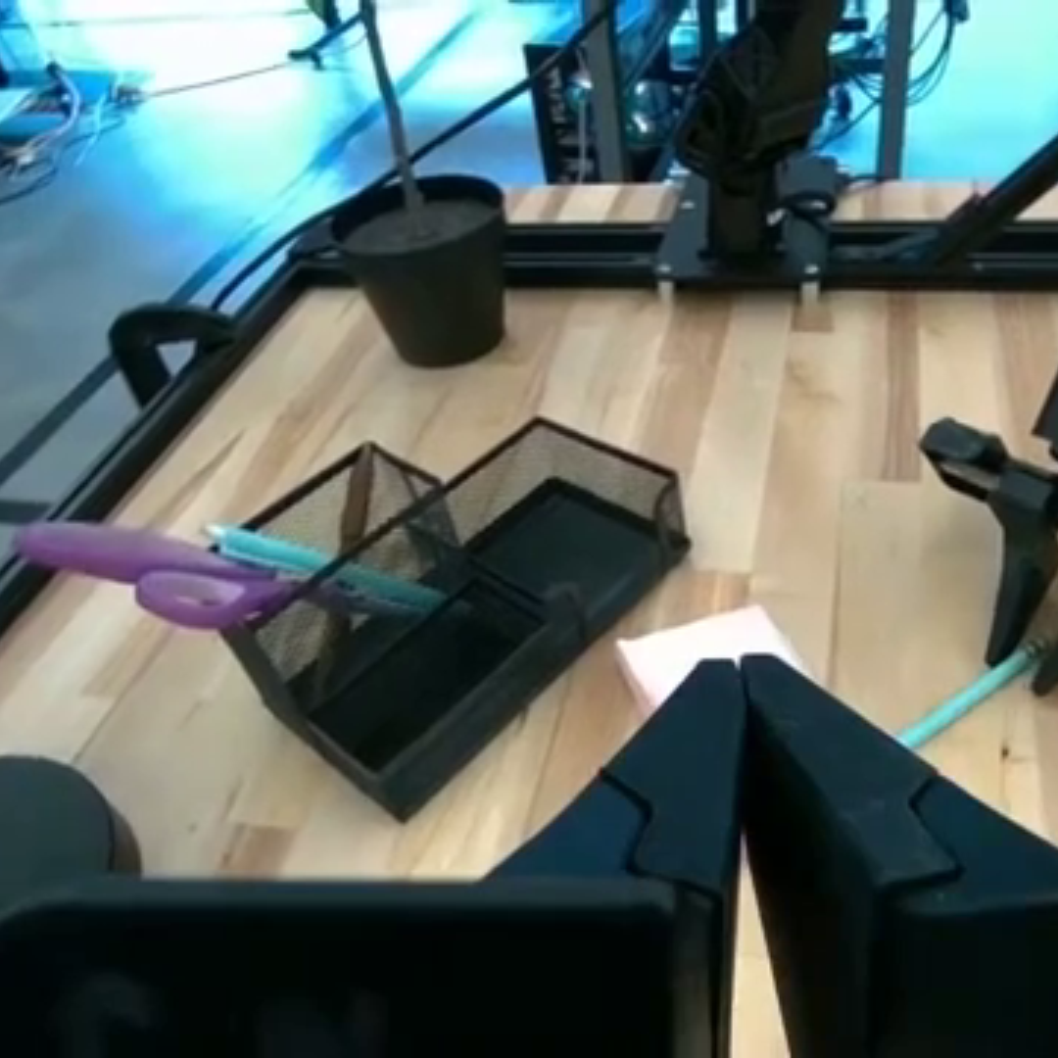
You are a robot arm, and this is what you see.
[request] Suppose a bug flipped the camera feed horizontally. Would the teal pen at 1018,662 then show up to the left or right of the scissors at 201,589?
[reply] Left
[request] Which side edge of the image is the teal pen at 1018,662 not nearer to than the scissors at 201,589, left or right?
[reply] Left
